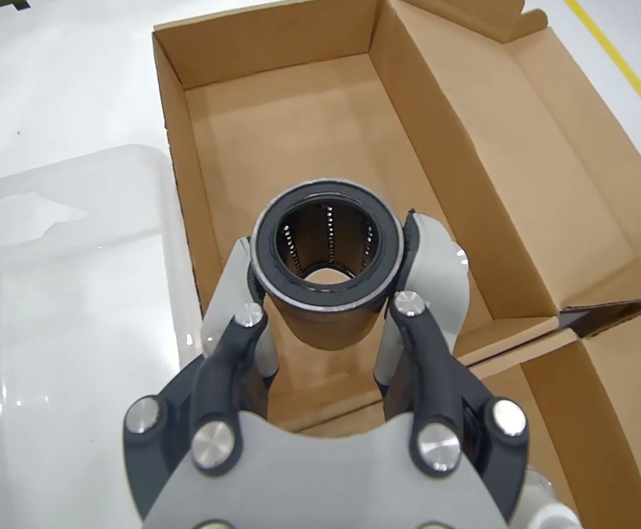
The estimated depth of the surface at <406, 39> from the camera is 24.4cm.
The image puts the surface at <161, 9> at a depth of 32.8cm.
Going straight from the surface at <406, 39> to the surface at <508, 23> covers 18.9cm.
The distance from the camera to the surface at <614, 358> is 18.1cm.
The range from the camera to the surface at <131, 279> is 25.6cm.
Comparing the surface at <508, 23> with the surface at <498, 283>, the nearer to the camera is the surface at <498, 283>.
The depth at the surface at <306, 389> is 23.3cm.
